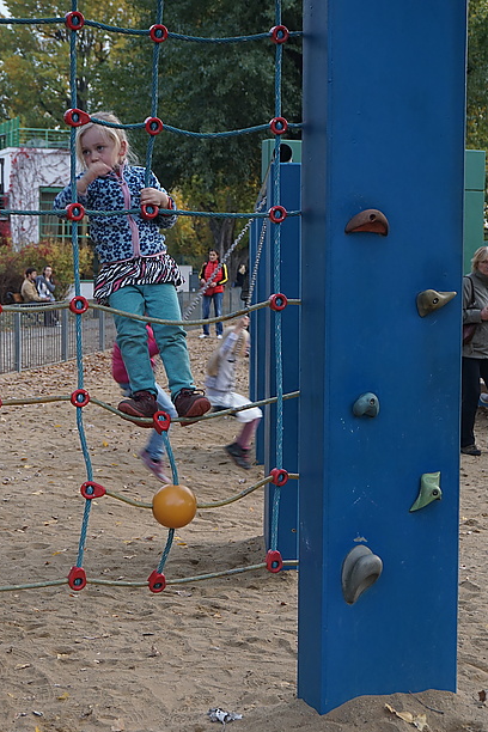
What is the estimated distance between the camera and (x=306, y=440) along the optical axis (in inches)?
121

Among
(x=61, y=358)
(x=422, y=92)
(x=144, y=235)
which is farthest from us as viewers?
(x=61, y=358)

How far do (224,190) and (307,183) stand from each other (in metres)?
22.5

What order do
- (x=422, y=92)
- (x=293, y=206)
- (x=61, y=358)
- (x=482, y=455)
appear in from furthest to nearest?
(x=61, y=358) → (x=482, y=455) → (x=293, y=206) → (x=422, y=92)

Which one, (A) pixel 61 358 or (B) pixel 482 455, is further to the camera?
(A) pixel 61 358

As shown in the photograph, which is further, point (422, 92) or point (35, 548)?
point (35, 548)

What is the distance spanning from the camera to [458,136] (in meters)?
3.03

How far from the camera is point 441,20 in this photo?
9.81 feet

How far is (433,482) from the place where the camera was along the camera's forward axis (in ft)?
9.99

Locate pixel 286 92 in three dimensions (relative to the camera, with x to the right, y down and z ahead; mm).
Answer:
(852, -5486, 20355)

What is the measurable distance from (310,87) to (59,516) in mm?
3978

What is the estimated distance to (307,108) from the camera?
9.92 feet

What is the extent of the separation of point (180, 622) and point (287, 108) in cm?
1761

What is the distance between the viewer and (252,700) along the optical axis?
330 centimetres

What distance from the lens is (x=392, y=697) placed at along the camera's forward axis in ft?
10.1

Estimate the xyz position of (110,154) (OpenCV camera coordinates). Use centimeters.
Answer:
(-52, -83, 397)

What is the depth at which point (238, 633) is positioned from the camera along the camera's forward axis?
409cm

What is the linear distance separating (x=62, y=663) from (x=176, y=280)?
162 centimetres

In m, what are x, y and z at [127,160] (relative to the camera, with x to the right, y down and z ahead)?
(-0.49, -0.87, 4.29)

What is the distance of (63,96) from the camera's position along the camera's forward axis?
4182 centimetres

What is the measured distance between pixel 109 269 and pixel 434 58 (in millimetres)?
1651

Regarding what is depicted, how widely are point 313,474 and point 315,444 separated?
0.29 ft
